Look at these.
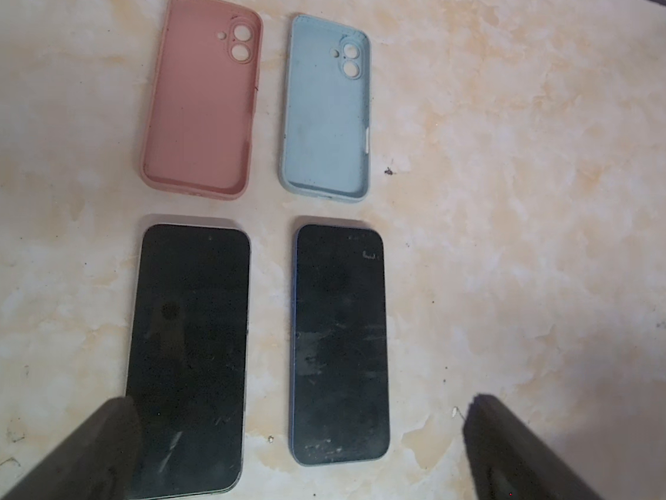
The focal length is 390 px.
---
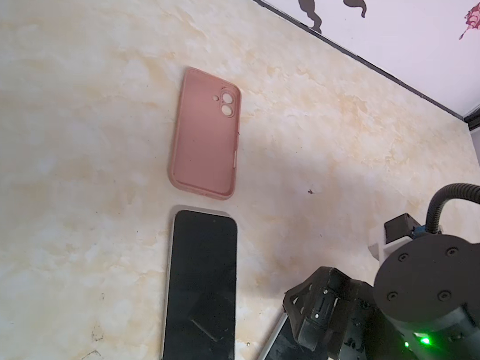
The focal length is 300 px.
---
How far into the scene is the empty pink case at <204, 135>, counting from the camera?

Approximately 353 millimeters.

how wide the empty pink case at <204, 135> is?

It measures about 78 millimeters.

